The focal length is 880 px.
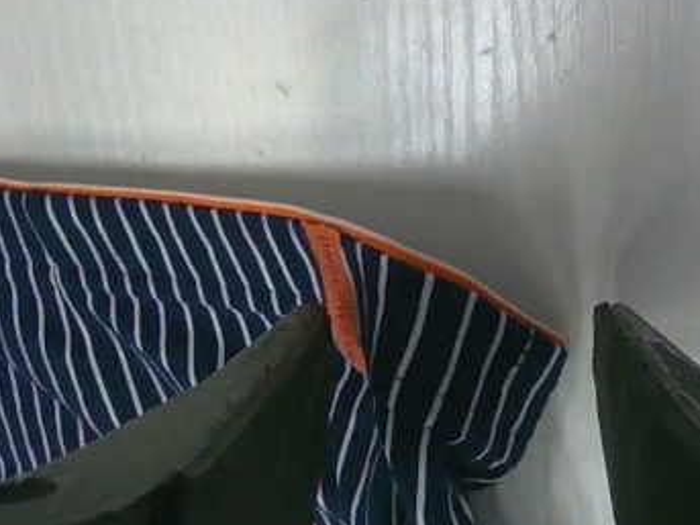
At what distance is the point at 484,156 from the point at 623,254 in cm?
2.9

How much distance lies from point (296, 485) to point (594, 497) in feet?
0.240

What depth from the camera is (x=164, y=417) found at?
10.0 centimetres

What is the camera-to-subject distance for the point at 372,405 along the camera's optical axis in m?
0.175

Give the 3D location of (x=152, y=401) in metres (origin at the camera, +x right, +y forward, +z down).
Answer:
(-0.044, 0.210, 0.031)

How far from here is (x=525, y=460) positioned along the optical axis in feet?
0.568

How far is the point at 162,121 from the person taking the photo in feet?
0.593

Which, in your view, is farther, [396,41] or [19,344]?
[19,344]

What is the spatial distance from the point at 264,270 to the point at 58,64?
0.061 m

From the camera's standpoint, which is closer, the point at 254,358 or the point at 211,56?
the point at 254,358

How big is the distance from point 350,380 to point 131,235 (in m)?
0.055

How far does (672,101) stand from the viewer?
13.0 centimetres

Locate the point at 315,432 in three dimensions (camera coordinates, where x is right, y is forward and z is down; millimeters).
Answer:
(-5, 138, 26)

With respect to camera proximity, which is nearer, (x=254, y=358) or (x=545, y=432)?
(x=254, y=358)

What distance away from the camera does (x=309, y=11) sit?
0.154m

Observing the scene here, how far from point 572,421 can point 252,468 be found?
8.4 cm

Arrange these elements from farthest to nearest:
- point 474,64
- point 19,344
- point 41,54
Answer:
point 19,344 → point 41,54 → point 474,64

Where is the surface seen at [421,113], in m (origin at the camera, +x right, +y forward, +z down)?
(0.013, 0.152, -0.026)

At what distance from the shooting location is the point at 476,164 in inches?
5.95

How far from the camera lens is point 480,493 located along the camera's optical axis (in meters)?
0.182

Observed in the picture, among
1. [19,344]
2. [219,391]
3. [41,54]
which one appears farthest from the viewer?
[19,344]

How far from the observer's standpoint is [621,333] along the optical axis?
0.121 metres

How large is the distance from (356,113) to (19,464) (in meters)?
0.143
